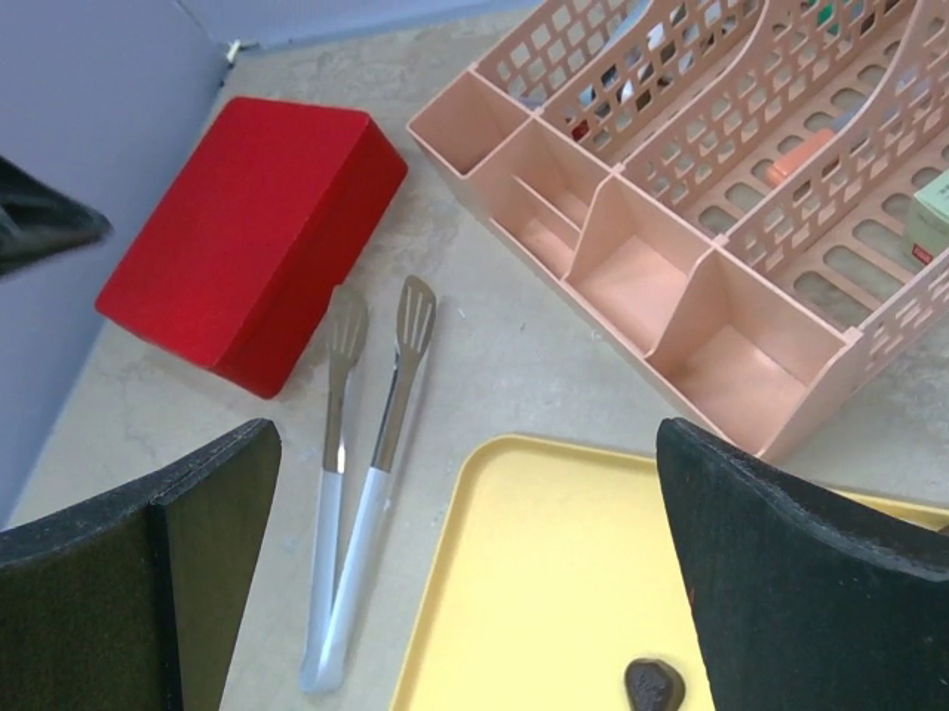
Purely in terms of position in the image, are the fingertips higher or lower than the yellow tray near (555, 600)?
In the image, the fingertips appear higher than the yellow tray near (555, 600).
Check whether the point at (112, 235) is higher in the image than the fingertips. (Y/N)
Y.
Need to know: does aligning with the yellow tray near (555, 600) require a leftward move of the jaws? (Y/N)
N
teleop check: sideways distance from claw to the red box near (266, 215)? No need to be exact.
It comes to 169 mm left.
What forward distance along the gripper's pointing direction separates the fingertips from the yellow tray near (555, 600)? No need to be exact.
46 mm more.
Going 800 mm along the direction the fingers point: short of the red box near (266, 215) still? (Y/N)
N
